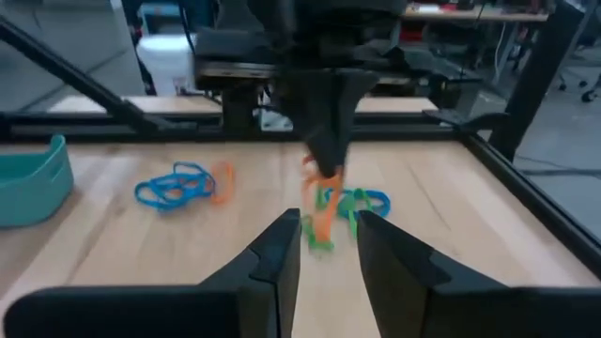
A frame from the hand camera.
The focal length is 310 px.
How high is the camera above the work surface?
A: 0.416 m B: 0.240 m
B
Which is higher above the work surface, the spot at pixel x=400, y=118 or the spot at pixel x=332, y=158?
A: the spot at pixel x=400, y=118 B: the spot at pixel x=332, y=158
B
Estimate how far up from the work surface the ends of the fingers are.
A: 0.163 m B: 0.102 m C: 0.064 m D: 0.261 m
A
